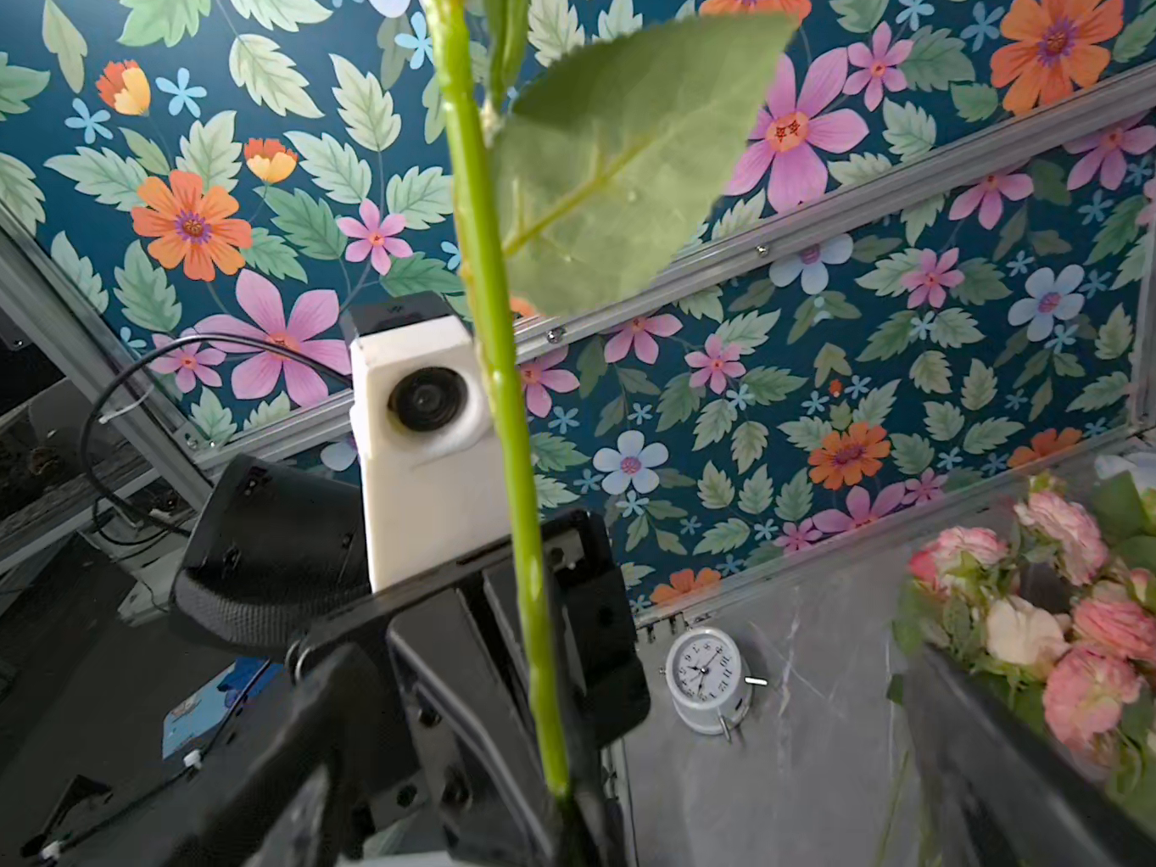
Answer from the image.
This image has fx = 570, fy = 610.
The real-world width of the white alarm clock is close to 8 cm.
